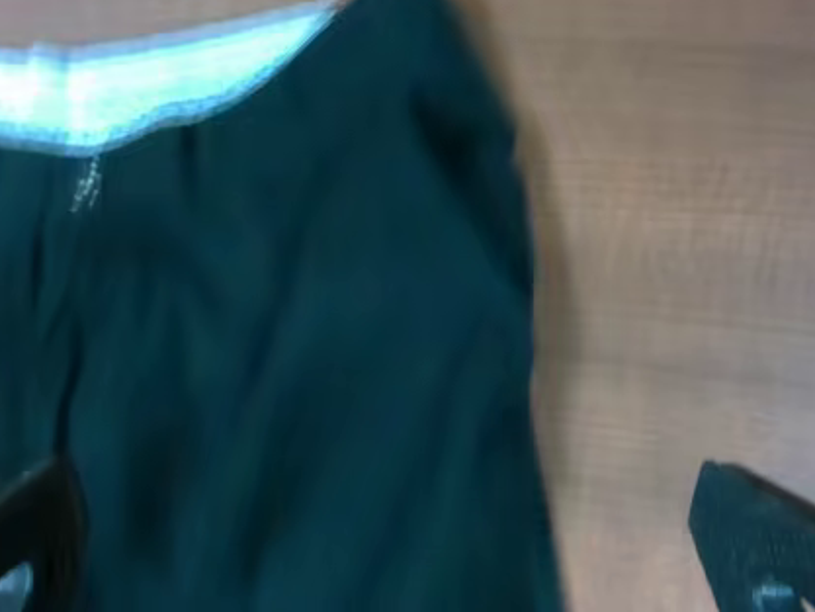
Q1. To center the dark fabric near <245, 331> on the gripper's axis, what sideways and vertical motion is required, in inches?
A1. You'd move 2.7 in to the left and 2.9 in down.

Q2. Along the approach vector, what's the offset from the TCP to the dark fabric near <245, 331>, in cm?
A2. Approx. 16.5 cm.

